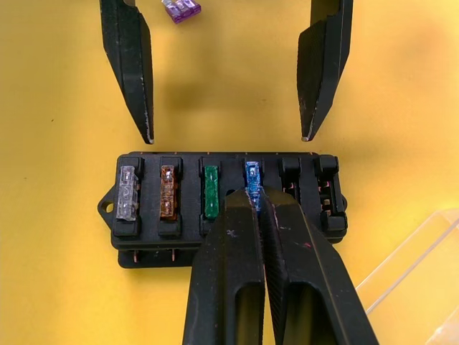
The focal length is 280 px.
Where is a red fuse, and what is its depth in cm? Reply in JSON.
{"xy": [168, 174], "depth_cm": 11.6}
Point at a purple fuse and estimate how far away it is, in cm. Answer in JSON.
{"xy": [181, 10], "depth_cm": 16.7}
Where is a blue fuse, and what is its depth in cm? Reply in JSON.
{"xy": [252, 168], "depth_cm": 10.8}
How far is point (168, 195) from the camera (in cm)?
11.3
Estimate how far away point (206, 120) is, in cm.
15.4
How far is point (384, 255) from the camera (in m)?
0.143
